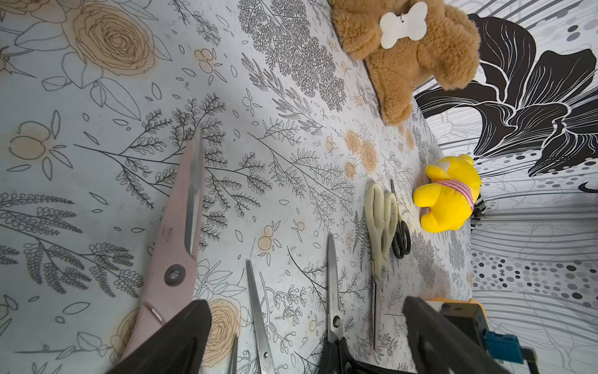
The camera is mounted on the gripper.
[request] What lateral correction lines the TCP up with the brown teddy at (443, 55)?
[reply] 177 millimeters to the right.
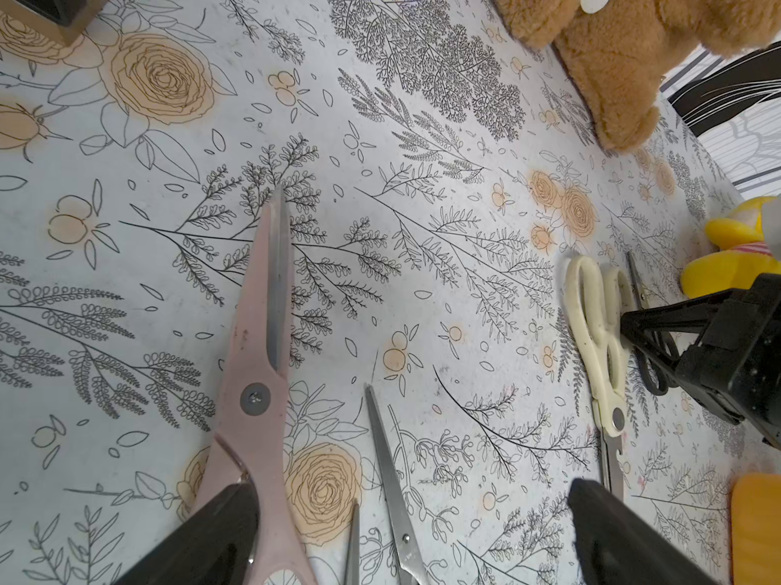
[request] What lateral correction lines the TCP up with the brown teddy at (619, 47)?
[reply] 167 millimeters to the right.
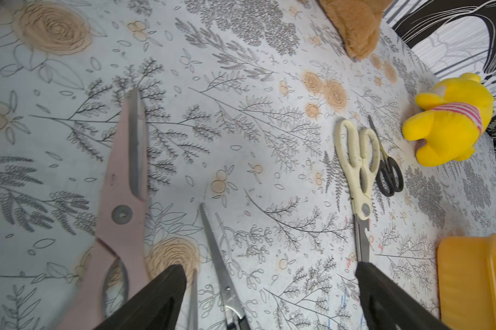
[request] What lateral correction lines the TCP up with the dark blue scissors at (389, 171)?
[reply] 185 millimeters to the right.
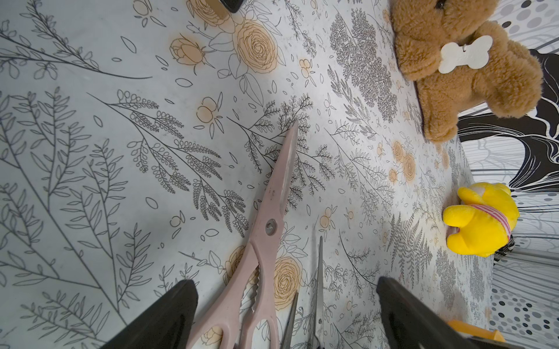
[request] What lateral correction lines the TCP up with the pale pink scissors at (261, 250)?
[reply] 16 millimeters to the left.
